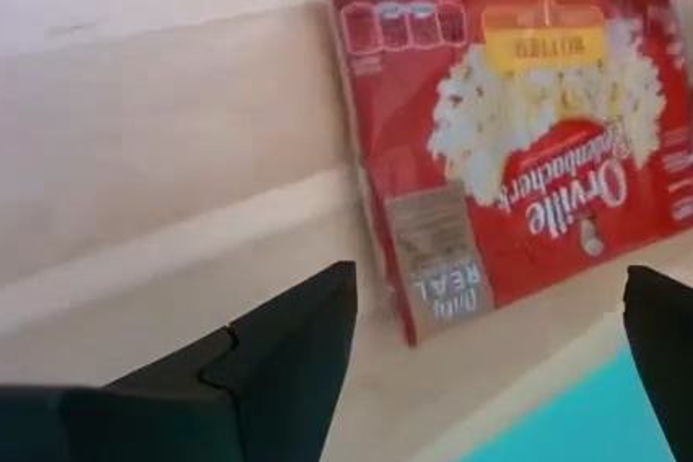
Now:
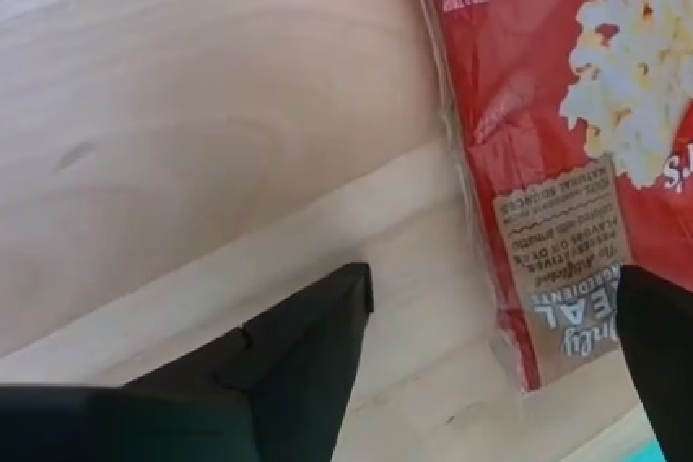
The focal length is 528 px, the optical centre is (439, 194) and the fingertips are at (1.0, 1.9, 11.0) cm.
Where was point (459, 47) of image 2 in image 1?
[363, 98]
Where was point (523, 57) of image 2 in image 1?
[403, 110]
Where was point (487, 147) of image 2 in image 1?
[379, 165]
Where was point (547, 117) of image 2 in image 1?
[418, 150]
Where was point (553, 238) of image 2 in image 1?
[424, 231]
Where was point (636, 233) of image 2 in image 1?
[481, 236]
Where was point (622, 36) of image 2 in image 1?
[465, 104]
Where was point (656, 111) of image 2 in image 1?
[489, 155]
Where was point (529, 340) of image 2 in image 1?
[408, 306]
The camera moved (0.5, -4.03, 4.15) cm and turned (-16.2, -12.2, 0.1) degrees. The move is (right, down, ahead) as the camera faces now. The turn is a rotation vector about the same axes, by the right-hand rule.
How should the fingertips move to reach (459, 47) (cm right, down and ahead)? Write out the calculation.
Same point in image 1: (363, 98)
Lens distortion: small
Without the rotation = (363, 98) rotated by (16.2, 12.2, -0.1) degrees = (475, -68)
Shift in y = -68 - 47 = -115 px
Pixels from centre = -68 - 194 = -262 px
Depth = (focal length × move down - pixels from centre × move ahead) / shift = (528 × (-4.03) - (-262) × 4.15) / (-115) = (-2127.84 - (-1087.3)) / (-115) = -1040.54 / (-115) = 9.0 cm
Right of the camera = (x - centre x) × depth / focal length = (459 - 439) × 9.0 / 528 = 0.3 cm
Down from the camera = (y - centre y) × depth / focal length = (47 - 194) × 9.0 / 528 = -2.5 cm
From the fingertips = (right, down, depth) - fingertips = (0.3, -2.5, 9.0) - (1.0, 1.9, 11.0) = (-0.7, -4.4, -2.0) cm
Is that point where the fingertips would close? no
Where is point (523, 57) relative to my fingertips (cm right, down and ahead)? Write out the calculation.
Same point in image 1: (403, 110)
Lens distortion: small
Without the rotation = (403, 110) rotated by (16.2, 12.2, -0.1) degrees = (518, -57)
Shift in y = -57 - 57 = -114 px
Pixels from centre = -57 - 194 = -251 px
Depth = (focal length × move down - pixels from centre × move ahead) / shift = (528 × (-4.03) - (-251) × 4.15) / (-114) = (-2127.84 - (-1041.65)) / (-114) = -1086.19 / (-114) = 9.5 cm
Right of the camera = (x - centre x) × depth / focal length = (523 - 439) × 9.5 / 528 = 1.5 cm
Down from the camera = (y - centre y) × depth / focal length = (57 - 194) × 9.5 / 528 = -2.5 cm
From the fingertips = (right, down, depth) - fingertips = (1.5, -2.5, 9.5) - (1.0, 1.9, 11.0) = (0.5, -4.4, -1.5) cm
Is that point where the fingertips would close? no
